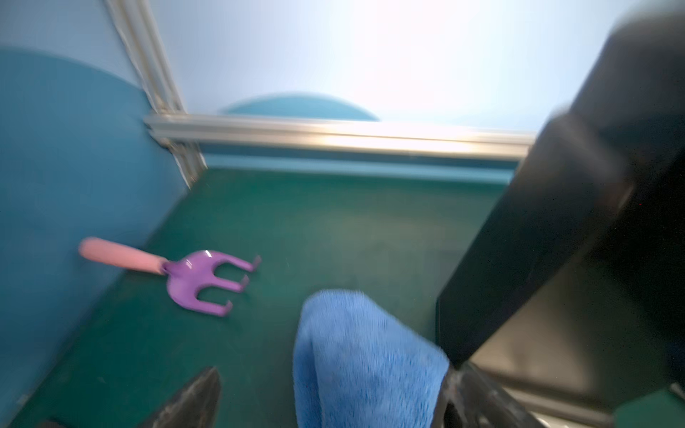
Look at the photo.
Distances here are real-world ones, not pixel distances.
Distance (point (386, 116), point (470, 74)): 0.137 meters
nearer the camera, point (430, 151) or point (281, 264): point (281, 264)
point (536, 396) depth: 0.182 meters
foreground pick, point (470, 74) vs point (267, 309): point (267, 309)
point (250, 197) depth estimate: 0.372 meters
